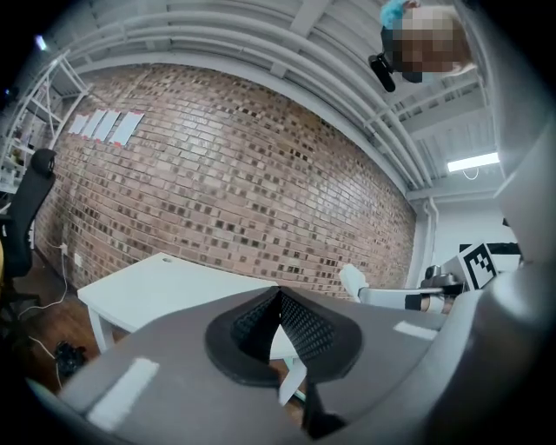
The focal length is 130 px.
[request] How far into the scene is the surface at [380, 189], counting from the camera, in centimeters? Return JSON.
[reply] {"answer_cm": 146.8}
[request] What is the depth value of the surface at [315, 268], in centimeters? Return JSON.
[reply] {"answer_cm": 103.4}
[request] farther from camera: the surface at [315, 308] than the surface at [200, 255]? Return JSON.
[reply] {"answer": false}
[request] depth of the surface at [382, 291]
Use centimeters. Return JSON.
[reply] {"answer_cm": 11.7}
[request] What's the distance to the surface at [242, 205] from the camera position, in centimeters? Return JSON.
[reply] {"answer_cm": 84.3}
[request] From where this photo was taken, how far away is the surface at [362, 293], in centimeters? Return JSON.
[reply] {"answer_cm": 13.3}
